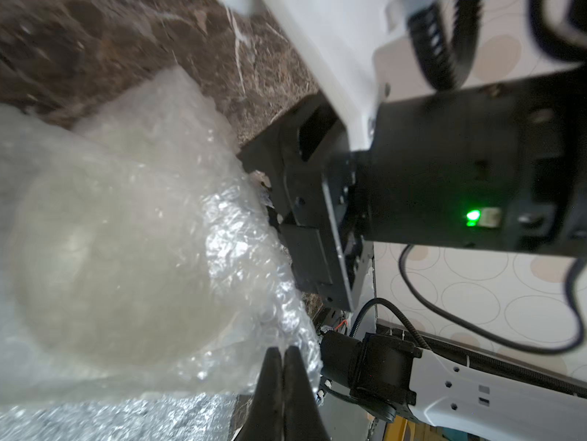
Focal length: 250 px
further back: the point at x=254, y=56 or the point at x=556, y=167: The point at x=254, y=56
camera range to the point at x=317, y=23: 0.06 m
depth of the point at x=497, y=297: 0.54 m
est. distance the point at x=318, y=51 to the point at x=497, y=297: 0.66 m
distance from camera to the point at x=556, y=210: 0.07 m
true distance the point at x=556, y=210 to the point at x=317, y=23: 0.08 m
